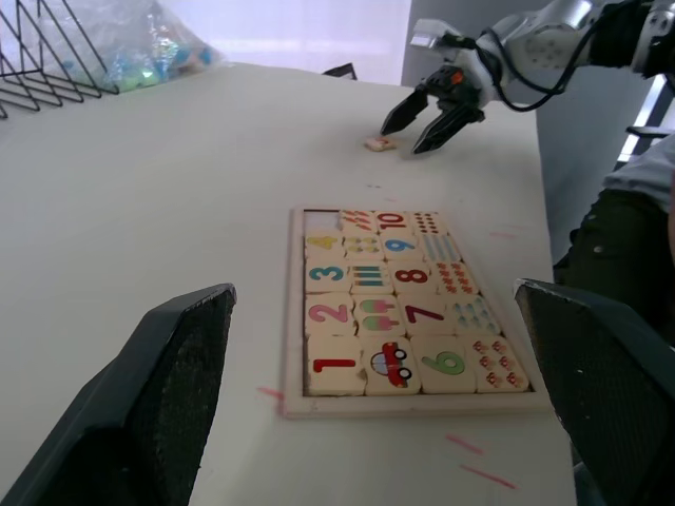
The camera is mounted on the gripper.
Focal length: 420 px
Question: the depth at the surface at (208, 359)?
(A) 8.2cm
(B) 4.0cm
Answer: A

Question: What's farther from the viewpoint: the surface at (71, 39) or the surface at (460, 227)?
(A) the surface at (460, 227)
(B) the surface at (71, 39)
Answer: B

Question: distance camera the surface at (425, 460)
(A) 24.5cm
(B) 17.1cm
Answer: B

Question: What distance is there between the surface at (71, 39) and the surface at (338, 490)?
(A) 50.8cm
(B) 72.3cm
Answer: B

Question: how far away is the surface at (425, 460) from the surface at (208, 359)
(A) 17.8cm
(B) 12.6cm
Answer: B

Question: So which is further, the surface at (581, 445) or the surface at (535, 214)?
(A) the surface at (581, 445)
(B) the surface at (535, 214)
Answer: B

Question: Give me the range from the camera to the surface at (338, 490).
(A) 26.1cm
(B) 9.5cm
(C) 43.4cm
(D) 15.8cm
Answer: D

